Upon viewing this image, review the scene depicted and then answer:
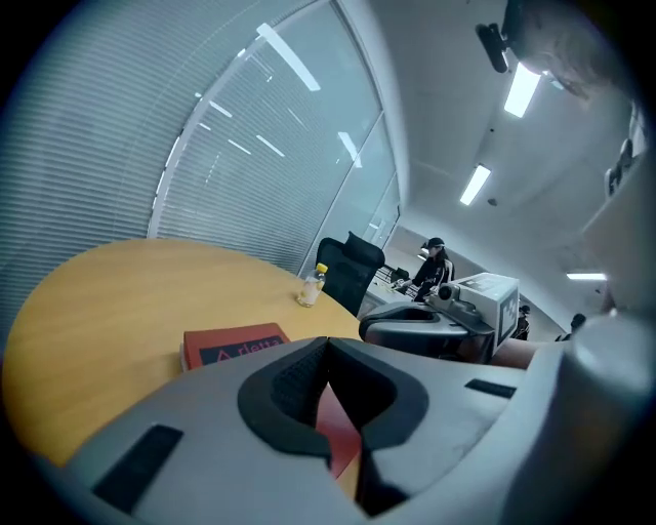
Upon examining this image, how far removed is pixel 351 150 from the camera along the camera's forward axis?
1.12 metres

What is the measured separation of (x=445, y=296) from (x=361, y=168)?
154.9 cm

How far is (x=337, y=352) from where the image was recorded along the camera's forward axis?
0.318ft

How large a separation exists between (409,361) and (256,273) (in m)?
0.67

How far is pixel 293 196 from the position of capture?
0.94 metres

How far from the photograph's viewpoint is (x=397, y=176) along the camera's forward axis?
2.22 meters

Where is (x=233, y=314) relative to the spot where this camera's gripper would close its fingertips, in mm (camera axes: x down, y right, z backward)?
(79, -250, -245)

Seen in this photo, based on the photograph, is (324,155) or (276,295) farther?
(324,155)

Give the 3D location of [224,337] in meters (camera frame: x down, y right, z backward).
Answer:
(0.116, -0.158, -0.202)

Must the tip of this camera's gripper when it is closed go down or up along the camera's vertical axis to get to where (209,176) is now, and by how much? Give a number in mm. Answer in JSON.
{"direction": "up", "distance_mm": 423}

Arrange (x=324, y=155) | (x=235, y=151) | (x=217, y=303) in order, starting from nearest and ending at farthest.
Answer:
(x=217, y=303)
(x=235, y=151)
(x=324, y=155)

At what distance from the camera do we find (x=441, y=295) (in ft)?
0.57

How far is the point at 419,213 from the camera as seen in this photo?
363.8cm

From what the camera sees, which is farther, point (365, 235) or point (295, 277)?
point (365, 235)

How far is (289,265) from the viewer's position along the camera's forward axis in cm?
126.2

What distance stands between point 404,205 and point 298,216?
11.182ft

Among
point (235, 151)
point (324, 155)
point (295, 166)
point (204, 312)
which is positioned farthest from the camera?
point (324, 155)

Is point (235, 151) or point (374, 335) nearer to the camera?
point (374, 335)

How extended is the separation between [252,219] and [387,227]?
3.15 metres

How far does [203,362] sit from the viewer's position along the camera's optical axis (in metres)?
0.15

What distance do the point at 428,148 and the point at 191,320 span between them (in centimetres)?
383.4

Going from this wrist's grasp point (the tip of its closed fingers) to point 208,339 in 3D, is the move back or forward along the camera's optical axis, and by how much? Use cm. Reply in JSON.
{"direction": "forward", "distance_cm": 7.2}

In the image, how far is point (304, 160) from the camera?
860 millimetres

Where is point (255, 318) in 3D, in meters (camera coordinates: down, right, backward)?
(0.150, -0.193, -0.386)

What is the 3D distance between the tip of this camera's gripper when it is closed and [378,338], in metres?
0.05

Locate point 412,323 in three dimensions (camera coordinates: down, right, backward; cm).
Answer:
(6.2, 8.7, -14.1)

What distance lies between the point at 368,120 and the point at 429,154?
2332mm
